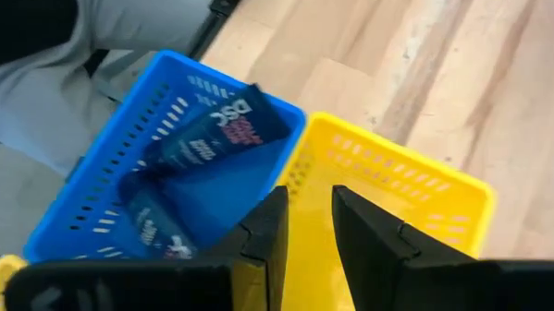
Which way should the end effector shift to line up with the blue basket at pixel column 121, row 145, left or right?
left

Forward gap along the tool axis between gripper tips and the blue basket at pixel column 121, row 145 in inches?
about 3.6 in

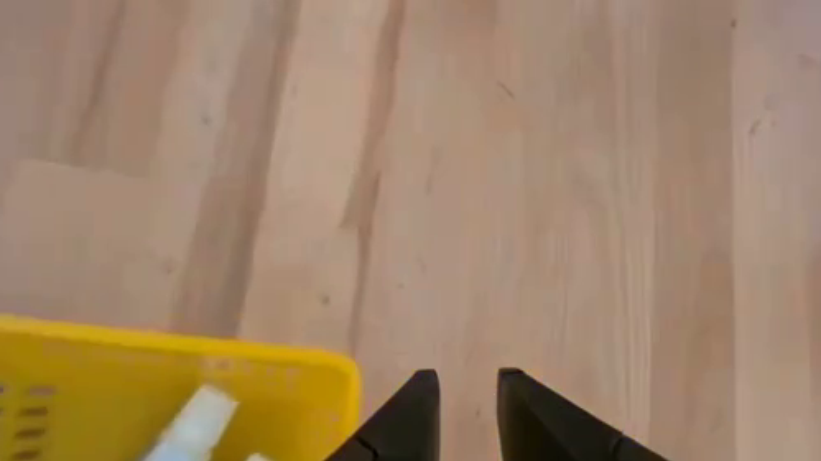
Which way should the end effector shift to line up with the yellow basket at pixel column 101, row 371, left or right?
left

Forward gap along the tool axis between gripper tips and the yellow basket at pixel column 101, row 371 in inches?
about 2.4 in

